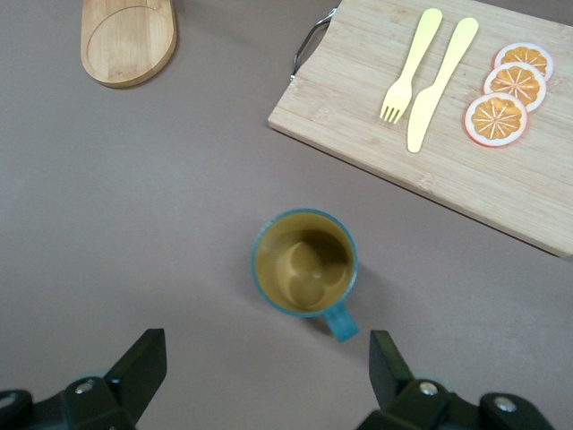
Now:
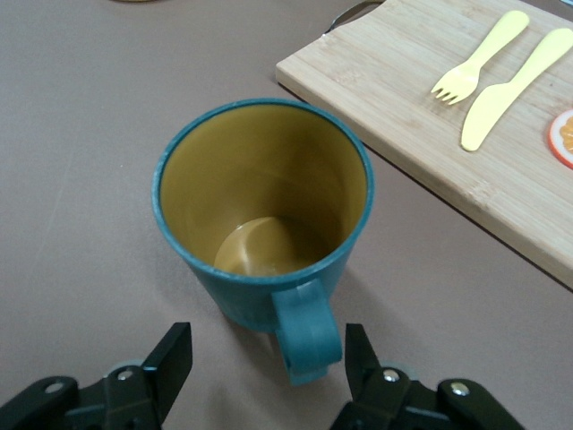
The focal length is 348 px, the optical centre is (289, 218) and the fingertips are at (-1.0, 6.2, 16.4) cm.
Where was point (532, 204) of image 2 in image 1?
[458, 180]
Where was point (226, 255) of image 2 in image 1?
[282, 275]
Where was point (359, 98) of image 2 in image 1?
[333, 131]
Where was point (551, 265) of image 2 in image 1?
[477, 217]
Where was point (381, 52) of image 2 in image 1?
[338, 82]
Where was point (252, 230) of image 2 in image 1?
[292, 253]
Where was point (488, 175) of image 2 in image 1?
[429, 167]
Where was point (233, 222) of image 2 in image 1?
[280, 254]
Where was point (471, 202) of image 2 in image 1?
[421, 190]
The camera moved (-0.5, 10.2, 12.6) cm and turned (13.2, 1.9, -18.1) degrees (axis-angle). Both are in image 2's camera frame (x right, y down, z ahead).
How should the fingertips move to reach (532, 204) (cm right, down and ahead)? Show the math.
Same point in image 1: (458, 180)
Lens distortion: small
Without the rotation = (458, 180) rotated by (-13.2, -1.9, 18.1) degrees = (438, 312)
Shift in y = 312 - 204 = 108 px
Pixels from centre = 312 - 218 = 94 px
Depth = (focal length · move down - pixels from centre · move ahead) / shift = (348 · 10.2 - 94 · 12.6) / 108 = (3549.6 - 1184.4) / 108 = 2365.2 / 108 = 21.9 cm
Right of the camera ≈ 15.5 cm
Down from the camera ≈ -0.9 cm
Offset = (right, down, depth) - fingertips = (15.5, -0.9, 21.9) - (-1.0, 6.2, 16.4) = (16.5, -7.1, 5.5) cm
Would the fingertips close on that exact spot? no
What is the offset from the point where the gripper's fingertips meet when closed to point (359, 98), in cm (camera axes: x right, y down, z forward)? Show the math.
Same point in image 1: (333, 131)
Lens distortion: small
Without the rotation = (333, 131) rotated by (-13.2, -1.9, 18.1) degrees = (332, 227)
Shift in y = 227 - 98 = 129 px
Pixels from centre = 227 - 218 = 9 px
Depth = (focal length · move down - pixels from centre · move ahead) / shift = (348 · 10.2 - 9 · 12.6) / 129 = (3549.6 - 113.4) / 129 = 3436.2 / 129 = 26.6 cm
Right of the camera = (x - centre x) · depth / focal length = (359 - 289) · 26.6 / 348 = 5.4 cm
Down from the camera = (y - centre y) · depth / focal length = (98 - 218) · 26.6 / 348 = -9.2 cm
Offset = (right, down, depth) - fingertips = (5.4, -9.2, 26.6) - (-1.0, 6.2, 16.4) = (6.4, -15.4, 10.2) cm
Would the fingertips close on that exact spot? no
